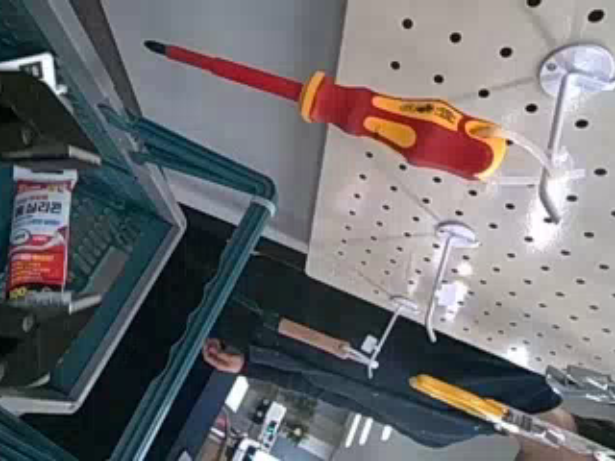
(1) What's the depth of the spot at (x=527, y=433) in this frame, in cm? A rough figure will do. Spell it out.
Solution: forty-seven centimetres
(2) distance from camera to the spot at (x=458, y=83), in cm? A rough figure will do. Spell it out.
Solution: twenty-seven centimetres
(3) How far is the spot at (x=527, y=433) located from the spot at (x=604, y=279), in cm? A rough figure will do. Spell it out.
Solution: twenty-one centimetres
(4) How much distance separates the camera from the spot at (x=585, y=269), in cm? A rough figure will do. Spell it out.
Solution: thirty-six centimetres
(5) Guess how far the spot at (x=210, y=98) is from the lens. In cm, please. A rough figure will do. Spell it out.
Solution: forty-three centimetres
